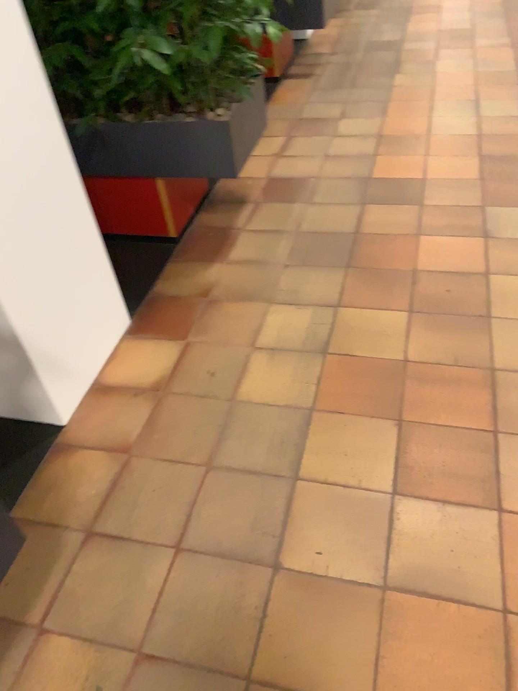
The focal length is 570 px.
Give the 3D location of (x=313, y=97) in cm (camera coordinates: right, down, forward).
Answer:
(36, -156, 371)

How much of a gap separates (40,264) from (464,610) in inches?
52.8

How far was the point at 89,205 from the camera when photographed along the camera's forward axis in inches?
93.2

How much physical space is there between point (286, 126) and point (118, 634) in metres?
2.87

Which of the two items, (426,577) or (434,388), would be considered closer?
(426,577)

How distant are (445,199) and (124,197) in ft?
4.61

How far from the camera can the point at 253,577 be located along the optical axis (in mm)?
1348

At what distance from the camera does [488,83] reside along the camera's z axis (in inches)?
140

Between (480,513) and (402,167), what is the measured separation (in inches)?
75.4

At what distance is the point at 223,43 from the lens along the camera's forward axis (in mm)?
2135

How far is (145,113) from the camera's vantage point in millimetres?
2211

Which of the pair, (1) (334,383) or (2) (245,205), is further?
(2) (245,205)

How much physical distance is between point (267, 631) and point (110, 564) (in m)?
0.42

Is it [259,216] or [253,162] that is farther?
[253,162]

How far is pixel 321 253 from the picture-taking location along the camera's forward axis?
2.34 meters

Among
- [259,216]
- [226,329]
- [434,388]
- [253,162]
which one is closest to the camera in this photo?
[434,388]

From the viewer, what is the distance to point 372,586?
130 cm

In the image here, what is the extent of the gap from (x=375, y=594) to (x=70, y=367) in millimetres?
1077

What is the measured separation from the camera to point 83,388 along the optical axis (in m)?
1.86

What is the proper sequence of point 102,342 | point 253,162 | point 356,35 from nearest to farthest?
point 102,342 < point 253,162 < point 356,35

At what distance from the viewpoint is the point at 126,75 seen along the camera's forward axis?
6.07 ft

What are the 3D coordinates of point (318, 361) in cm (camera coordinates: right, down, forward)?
(20, 8, 187)

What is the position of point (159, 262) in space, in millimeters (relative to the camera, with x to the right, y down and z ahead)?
(-416, -322, 2424)
